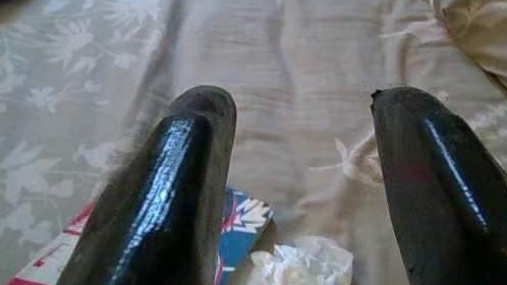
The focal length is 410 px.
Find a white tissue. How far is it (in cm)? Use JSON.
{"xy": [304, 279], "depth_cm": 30.3}
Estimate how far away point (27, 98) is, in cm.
46.9
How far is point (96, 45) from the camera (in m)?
0.529
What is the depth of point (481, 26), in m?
0.517
